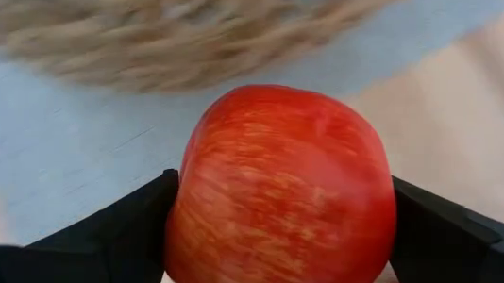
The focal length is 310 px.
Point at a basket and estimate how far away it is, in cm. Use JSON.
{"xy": [198, 20], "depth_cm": 8.8}
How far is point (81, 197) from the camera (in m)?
0.209
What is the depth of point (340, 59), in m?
0.197
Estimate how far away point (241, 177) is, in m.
0.078
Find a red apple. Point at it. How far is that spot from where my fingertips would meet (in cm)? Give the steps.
Where the fingertips would meet: at (277, 180), depth: about 10.9 cm
Red apple: at (282, 218), depth: about 7.6 cm
Forward = object depth - fingertip depth = 7.6 - 10.9 = -3.3 cm
Right of the fingertips: about -0.2 cm
Down from the fingertips: about 0.4 cm
Total distance = sqrt(forward^2 + right^2 + down^2) = sqrt((-3.3)^2 + (-0.2)^2 + 0.4^2) = 3.3 cm
